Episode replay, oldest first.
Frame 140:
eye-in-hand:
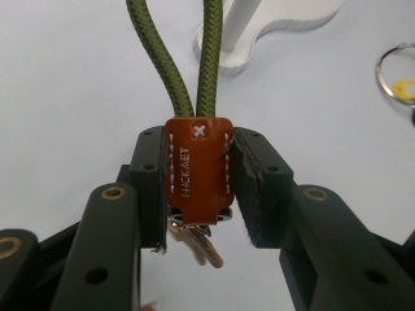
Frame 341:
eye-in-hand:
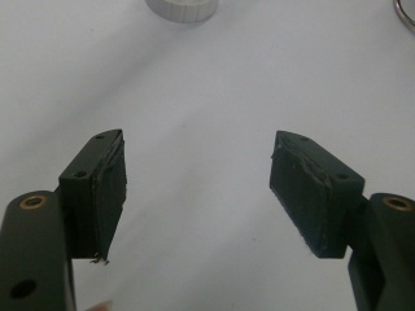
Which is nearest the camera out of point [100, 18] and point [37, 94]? point [37, 94]
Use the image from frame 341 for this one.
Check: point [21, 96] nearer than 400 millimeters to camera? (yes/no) yes
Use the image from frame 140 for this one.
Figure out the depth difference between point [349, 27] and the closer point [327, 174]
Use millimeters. 59
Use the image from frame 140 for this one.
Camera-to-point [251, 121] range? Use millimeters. 280
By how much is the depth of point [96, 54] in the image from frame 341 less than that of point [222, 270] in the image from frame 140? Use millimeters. 53
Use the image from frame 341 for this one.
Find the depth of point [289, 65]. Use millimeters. 213
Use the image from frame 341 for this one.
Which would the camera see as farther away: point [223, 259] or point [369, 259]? point [223, 259]
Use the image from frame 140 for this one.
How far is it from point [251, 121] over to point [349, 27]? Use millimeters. 185
